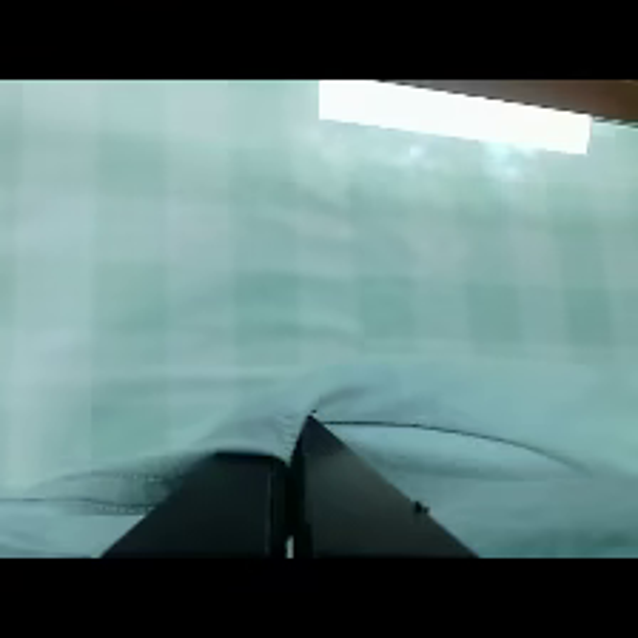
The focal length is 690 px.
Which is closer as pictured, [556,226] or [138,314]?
[138,314]

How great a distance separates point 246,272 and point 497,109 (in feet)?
0.752

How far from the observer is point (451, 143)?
46.2cm

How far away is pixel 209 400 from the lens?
1.220 ft

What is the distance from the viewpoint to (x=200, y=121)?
0.406 metres

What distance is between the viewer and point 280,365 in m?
0.389

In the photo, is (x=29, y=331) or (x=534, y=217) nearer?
(x=29, y=331)

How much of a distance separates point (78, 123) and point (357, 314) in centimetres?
19.3

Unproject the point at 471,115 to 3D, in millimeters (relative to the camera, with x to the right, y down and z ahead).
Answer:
(121, -150, 476)

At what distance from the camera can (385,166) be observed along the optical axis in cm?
44.2

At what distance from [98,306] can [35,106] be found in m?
0.118

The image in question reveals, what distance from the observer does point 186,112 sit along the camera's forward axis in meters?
0.405

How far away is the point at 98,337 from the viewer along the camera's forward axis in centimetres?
36.0

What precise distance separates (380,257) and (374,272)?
0.011 metres

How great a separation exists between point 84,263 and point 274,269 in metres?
0.107

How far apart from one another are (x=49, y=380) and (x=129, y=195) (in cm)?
11.2

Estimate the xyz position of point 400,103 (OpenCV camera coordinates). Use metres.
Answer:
(0.069, -0.151, 0.457)

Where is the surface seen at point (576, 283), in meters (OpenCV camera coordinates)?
(0.196, -0.033, 0.480)

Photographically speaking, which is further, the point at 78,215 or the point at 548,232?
the point at 548,232

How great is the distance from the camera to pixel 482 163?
46.8 centimetres

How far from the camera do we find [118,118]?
0.391 meters
